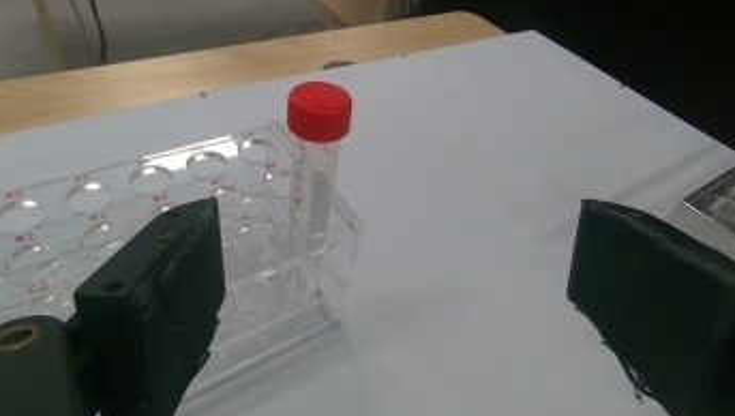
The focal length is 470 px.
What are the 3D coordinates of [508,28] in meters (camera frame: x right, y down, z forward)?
(0.363, -0.462, 1.225)

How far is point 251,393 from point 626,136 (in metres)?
0.385

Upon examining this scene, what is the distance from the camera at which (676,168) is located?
1.307 feet

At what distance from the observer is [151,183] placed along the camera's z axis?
0.188m

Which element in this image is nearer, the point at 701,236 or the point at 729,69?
the point at 701,236

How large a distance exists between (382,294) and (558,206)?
0.158 meters

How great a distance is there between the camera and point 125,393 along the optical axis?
0.065 metres

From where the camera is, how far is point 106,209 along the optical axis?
0.176 metres

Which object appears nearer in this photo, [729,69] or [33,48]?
[729,69]

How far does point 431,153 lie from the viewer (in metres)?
0.356

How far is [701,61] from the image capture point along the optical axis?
870mm

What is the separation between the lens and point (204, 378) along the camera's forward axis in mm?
205

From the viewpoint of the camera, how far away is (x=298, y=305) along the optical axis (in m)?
0.217

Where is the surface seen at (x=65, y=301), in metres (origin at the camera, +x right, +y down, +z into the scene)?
(-0.099, 0.031, 0.147)

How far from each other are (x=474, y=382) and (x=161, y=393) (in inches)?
7.46

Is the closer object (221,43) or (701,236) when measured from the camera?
(701,236)

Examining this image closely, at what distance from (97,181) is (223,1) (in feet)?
7.164
